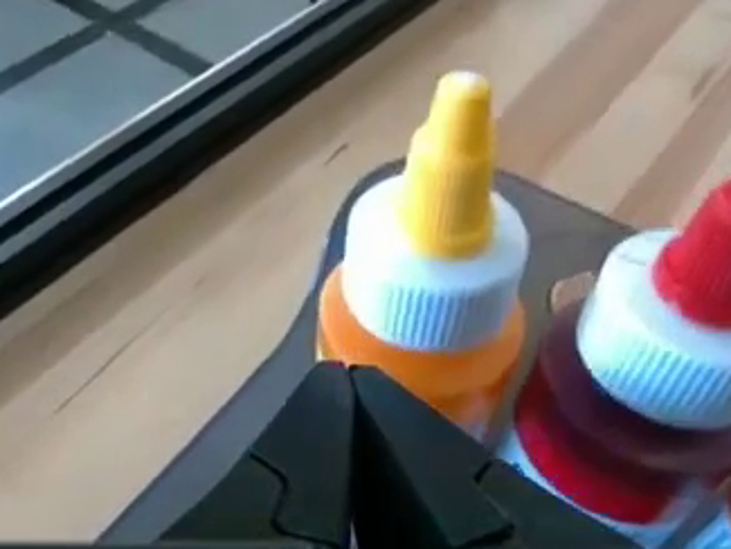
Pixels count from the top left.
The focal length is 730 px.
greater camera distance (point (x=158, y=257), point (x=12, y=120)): point (x=12, y=120)
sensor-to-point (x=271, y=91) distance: 11.0in
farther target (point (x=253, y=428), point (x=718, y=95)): point (x=718, y=95)
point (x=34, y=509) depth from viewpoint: 6.9in
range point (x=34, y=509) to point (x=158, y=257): 3.5in
